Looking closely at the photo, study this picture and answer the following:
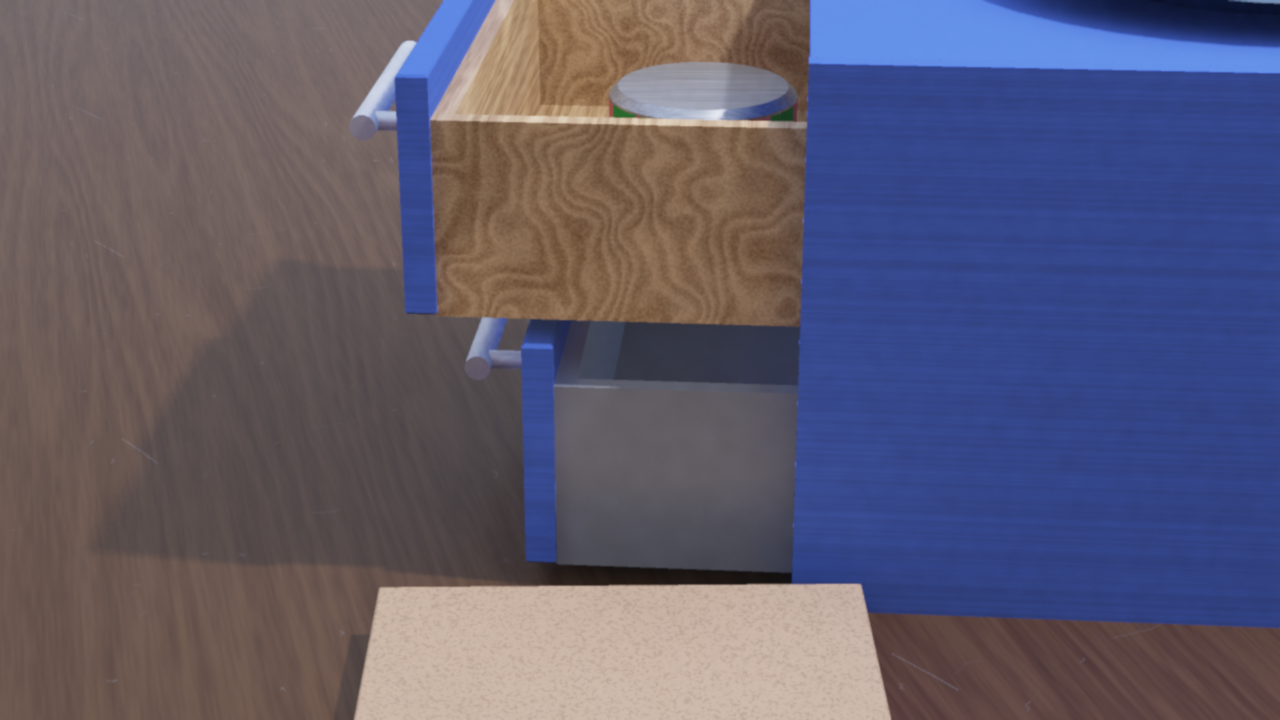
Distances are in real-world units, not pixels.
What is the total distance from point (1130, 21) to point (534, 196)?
9.19 inches

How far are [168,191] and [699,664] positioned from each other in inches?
25.68

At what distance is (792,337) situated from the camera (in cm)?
106.5

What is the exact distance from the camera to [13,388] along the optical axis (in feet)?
3.398

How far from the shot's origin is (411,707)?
73.9 centimetres

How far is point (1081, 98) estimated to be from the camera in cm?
75.4

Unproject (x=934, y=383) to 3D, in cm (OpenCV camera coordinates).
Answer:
(10.9, 0.9, 80.1)

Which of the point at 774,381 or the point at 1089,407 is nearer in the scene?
the point at 1089,407

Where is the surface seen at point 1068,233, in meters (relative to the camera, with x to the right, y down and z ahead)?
(0.154, -0.045, 0.774)

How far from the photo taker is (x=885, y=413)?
80.7cm

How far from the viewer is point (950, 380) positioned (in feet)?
2.624

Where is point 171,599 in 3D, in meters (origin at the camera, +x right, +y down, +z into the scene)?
(-0.185, 0.094, 0.850)

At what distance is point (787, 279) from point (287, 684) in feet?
0.779

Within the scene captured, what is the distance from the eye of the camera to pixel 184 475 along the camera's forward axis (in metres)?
0.950

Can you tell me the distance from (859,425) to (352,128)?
0.794 feet

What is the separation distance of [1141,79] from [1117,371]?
11.1 cm

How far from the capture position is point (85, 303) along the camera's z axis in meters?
1.136

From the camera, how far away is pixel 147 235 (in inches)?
48.46

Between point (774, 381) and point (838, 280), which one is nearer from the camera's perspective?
point (838, 280)

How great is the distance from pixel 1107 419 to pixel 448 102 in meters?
0.273
